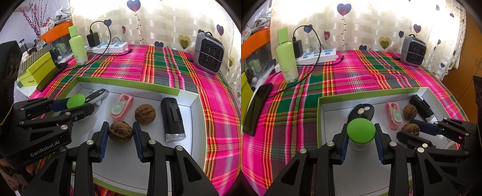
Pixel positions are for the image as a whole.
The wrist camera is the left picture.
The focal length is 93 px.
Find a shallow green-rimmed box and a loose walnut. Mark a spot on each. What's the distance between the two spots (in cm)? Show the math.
Shallow green-rimmed box: at (128, 83), depth: about 14.9 cm
Loose walnut: at (144, 113), depth: about 12.0 cm
Difference in the image plane: about 4.9 cm
Depth difference = 14.9 - 12.0 = 2.9 cm
Distance = sqrt(difference in the image plane^2 + depth difference^2) = sqrt(4.9^2 + 2.9^2) = 5.7 cm
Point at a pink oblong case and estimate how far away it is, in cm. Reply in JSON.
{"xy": [122, 107], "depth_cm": 12.9}
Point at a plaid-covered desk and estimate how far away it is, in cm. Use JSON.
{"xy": [168, 66], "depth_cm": 22.7}
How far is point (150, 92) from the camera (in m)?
0.145
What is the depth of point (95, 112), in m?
0.157
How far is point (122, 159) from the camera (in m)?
0.104
